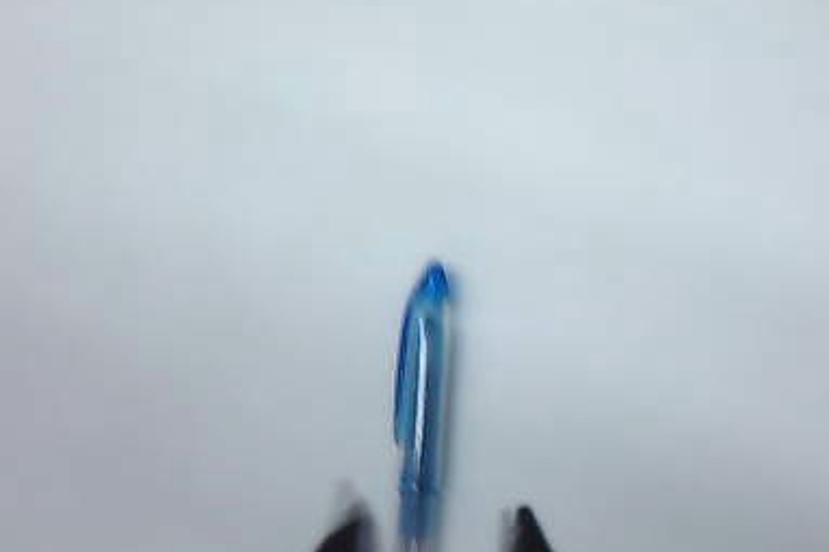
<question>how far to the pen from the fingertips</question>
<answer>20.8 cm.</answer>
